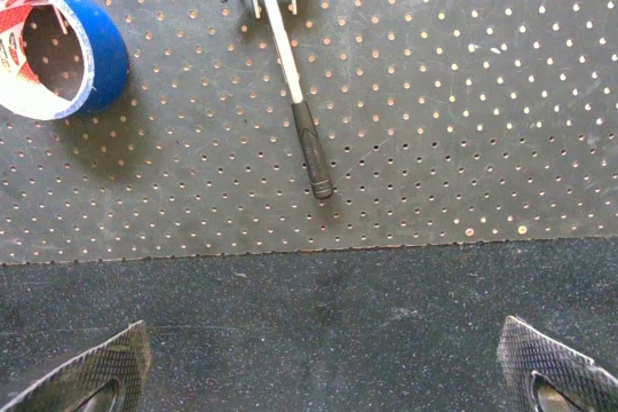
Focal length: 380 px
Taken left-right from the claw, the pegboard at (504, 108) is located 143 millimeters to the right.
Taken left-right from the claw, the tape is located 242 millimeters to the left.
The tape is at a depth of 272 millimeters.
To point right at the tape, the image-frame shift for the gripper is up.
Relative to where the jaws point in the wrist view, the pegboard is 1 millimeter up.
